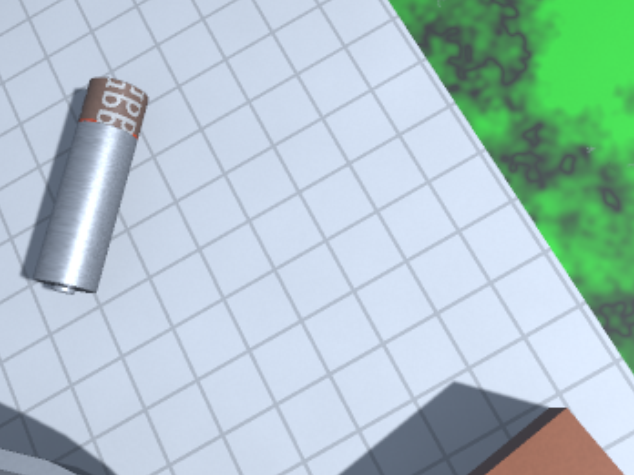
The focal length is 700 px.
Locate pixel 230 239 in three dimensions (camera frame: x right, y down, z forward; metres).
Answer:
(-0.021, 0.000, 0.168)

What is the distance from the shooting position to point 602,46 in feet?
0.54

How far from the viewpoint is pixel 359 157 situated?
0.17 metres

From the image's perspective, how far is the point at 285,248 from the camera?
164mm

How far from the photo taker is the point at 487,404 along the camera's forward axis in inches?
5.81

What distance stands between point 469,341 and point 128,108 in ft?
0.32

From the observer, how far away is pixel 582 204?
0.15 m

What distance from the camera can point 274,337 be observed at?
0.525 feet

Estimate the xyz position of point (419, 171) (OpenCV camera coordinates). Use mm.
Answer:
(24, -15, 162)

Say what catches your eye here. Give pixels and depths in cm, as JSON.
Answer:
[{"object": "battery", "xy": [92, 186], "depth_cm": 16.3}]

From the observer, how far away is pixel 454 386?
15.0cm

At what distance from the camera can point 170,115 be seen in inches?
7.03

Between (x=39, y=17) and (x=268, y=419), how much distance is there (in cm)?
12.5

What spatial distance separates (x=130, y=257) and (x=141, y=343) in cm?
2.1
